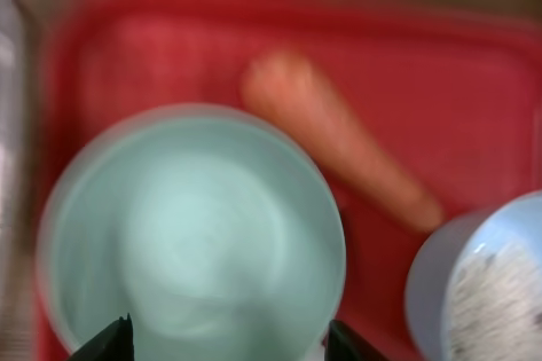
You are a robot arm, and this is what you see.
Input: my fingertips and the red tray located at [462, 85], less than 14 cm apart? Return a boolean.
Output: false
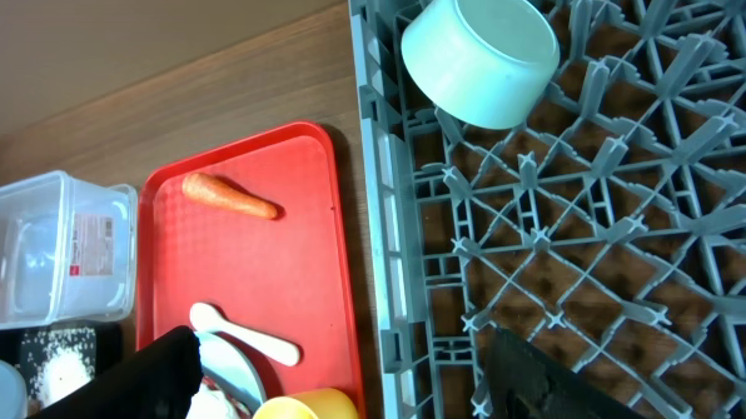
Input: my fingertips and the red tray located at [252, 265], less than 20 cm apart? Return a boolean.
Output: false
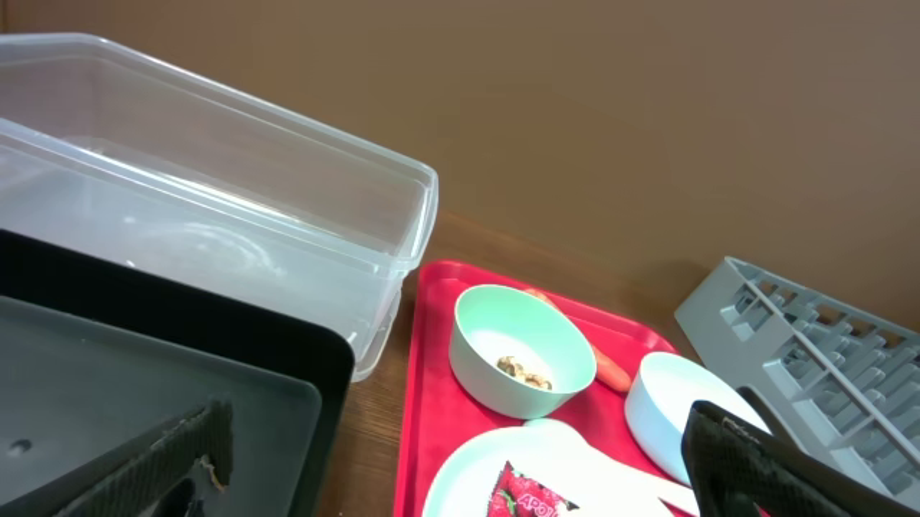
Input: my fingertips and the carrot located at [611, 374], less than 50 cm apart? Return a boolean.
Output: true
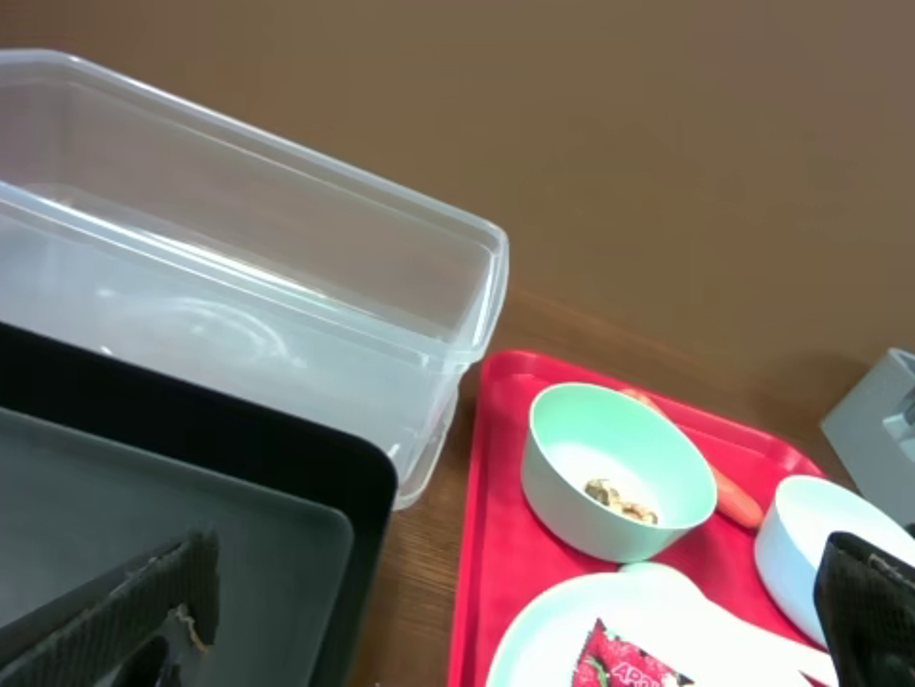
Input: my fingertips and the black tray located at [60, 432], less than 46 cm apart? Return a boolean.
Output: true
